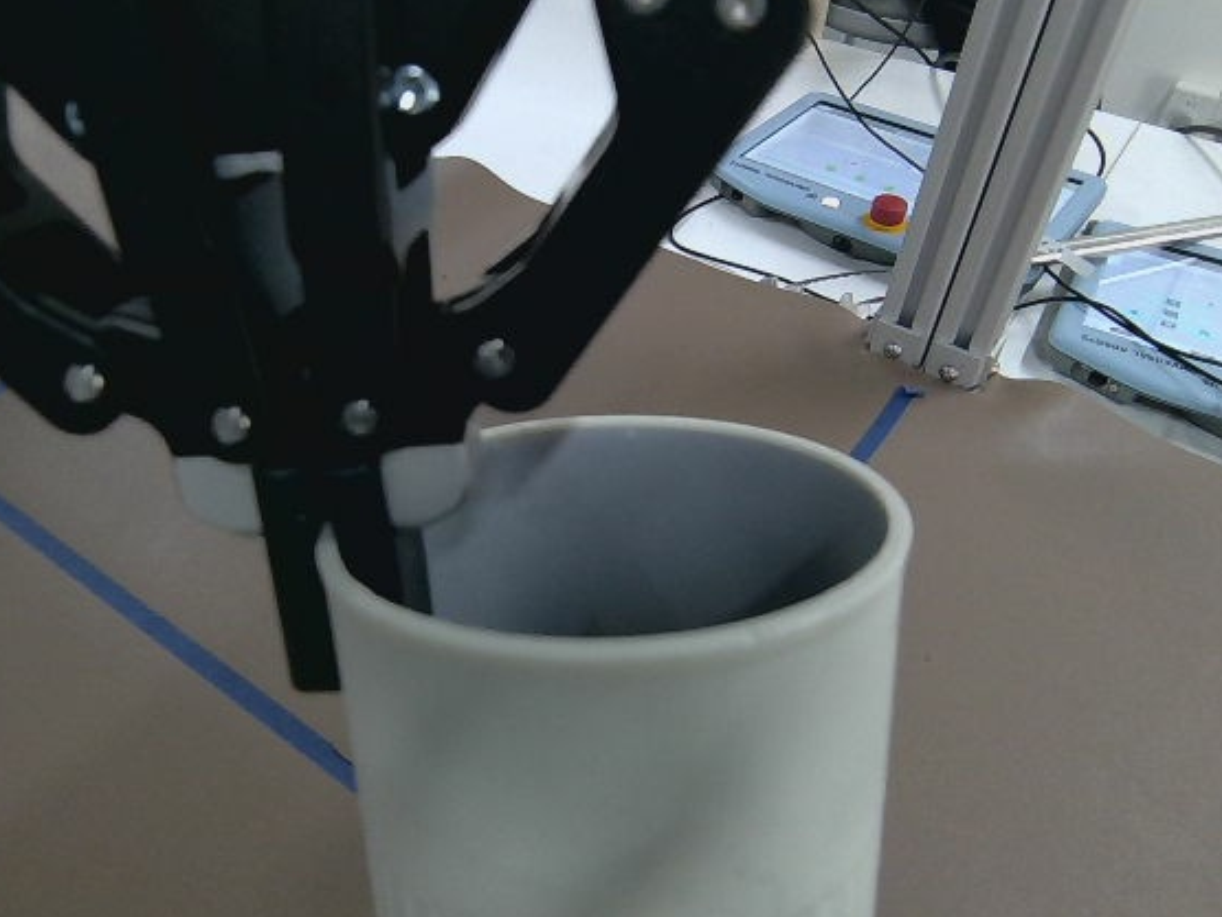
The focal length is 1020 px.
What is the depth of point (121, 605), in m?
0.45
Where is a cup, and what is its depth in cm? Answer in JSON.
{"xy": [618, 748], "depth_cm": 13.0}
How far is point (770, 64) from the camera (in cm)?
11.4
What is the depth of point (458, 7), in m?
0.12
